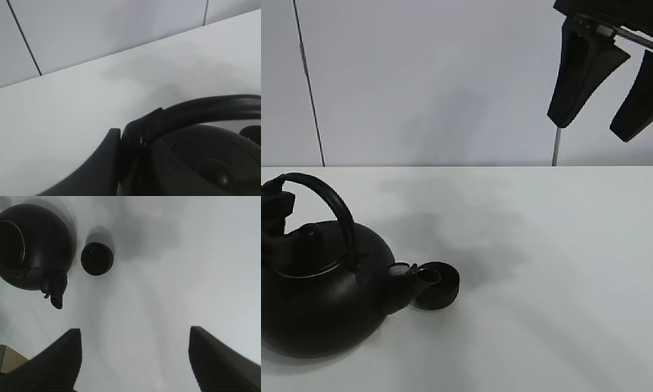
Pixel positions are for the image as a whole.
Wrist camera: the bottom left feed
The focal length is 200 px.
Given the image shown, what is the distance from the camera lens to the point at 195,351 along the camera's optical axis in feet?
0.360

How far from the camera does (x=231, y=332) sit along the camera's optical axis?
29.6 cm

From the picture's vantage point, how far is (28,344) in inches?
16.15

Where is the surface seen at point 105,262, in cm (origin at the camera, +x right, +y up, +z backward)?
(-3.9, 3.8, -32.2)

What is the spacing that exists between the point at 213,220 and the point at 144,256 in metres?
0.108

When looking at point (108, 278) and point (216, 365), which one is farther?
point (108, 278)

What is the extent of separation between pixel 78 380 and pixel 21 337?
0.471ft

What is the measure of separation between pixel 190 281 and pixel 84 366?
0.799 feet

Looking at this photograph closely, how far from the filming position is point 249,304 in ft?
0.934

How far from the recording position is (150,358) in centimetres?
33.8

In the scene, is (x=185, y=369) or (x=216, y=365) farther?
(x=185, y=369)

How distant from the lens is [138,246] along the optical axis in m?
0.318

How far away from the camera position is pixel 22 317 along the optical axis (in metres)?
0.404

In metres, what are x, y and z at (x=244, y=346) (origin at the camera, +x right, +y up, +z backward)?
(0.163, -0.085, -0.294)

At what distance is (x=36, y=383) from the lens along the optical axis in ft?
0.221

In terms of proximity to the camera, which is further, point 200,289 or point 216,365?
point 200,289

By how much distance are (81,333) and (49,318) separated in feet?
0.230
